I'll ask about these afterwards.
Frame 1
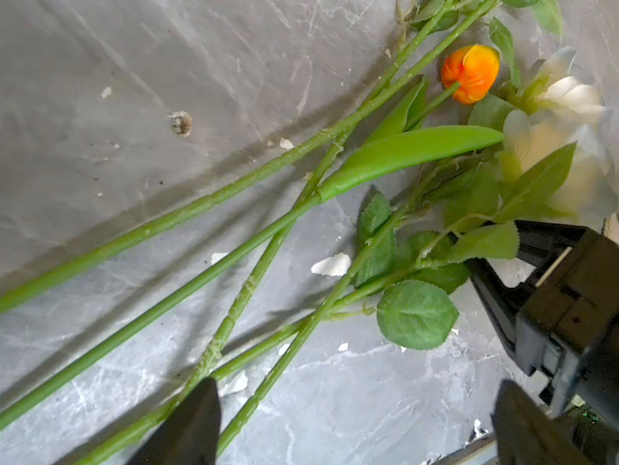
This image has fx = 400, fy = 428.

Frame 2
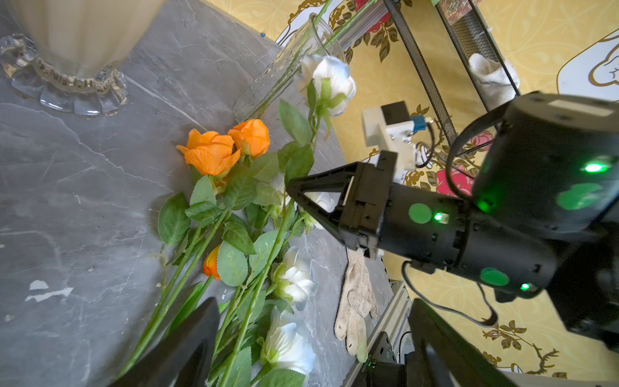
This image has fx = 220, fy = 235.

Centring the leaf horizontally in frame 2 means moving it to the right.
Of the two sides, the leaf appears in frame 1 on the right.
